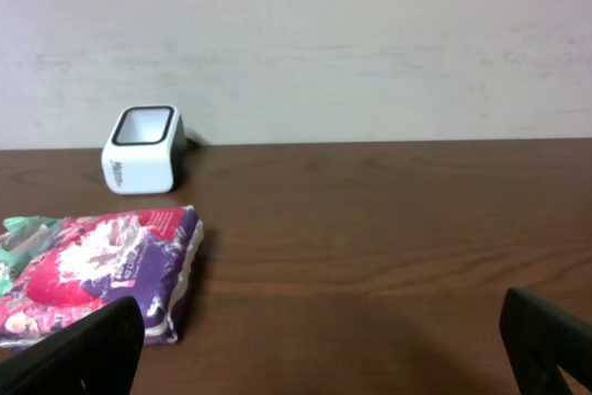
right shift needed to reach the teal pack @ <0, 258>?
no

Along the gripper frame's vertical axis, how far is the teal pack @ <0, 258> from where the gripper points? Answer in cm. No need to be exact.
You'd move 10 cm down.

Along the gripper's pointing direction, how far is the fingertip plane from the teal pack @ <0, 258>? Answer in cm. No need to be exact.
17 cm along the approach axis.

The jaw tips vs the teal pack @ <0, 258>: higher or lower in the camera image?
The jaw tips are lower in the camera image.

